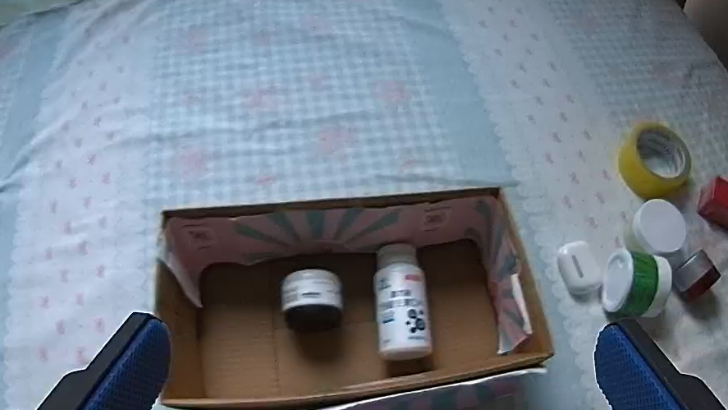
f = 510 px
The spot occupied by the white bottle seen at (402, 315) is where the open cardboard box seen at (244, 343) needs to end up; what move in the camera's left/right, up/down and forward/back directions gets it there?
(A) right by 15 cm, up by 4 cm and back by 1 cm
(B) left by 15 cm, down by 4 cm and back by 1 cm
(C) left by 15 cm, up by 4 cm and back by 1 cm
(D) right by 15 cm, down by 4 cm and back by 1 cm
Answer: A
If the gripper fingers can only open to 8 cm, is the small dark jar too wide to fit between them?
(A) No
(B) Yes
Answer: A
